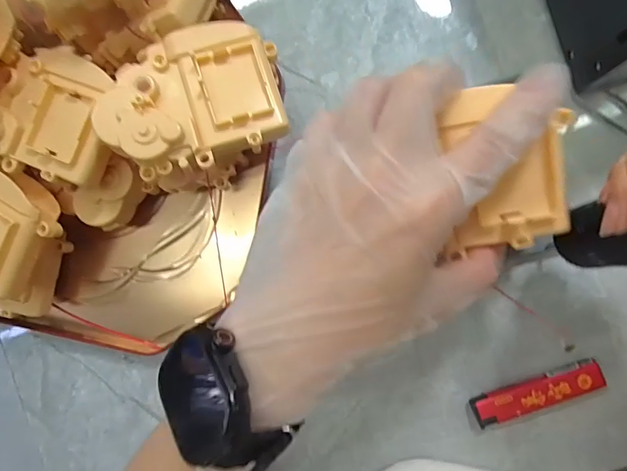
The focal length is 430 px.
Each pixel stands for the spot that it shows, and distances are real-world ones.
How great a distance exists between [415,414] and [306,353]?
155 millimetres

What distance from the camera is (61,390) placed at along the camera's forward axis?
0.316m

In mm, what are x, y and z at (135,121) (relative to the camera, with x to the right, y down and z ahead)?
(-92, -59, 222)

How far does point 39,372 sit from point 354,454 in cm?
23.7

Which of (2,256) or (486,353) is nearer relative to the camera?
(2,256)

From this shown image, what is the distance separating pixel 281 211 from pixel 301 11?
0.589 ft

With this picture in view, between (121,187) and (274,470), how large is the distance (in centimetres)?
21.5

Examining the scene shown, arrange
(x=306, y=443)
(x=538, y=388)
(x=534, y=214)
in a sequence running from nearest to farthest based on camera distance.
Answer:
(x=534, y=214), (x=538, y=388), (x=306, y=443)

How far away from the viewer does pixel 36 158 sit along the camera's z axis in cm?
24.3

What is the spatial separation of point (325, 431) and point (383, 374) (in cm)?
5.5

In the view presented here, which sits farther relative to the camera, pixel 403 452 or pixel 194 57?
pixel 403 452

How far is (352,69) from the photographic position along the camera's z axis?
0.940ft

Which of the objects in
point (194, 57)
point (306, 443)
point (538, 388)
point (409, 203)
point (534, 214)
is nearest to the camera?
point (409, 203)

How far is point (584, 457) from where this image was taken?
26.9 centimetres

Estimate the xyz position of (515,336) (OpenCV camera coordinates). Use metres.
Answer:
(0.129, 0.064, 0.274)

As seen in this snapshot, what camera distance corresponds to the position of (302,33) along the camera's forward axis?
11.49 inches

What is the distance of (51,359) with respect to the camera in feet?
1.036

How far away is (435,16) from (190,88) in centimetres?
16.5

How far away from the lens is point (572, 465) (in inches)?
10.64

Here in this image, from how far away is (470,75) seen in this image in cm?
27.7

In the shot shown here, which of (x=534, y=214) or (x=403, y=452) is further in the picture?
(x=403, y=452)

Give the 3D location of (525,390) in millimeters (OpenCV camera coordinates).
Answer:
(130, 95, 264)

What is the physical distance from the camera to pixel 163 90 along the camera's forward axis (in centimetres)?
23.3
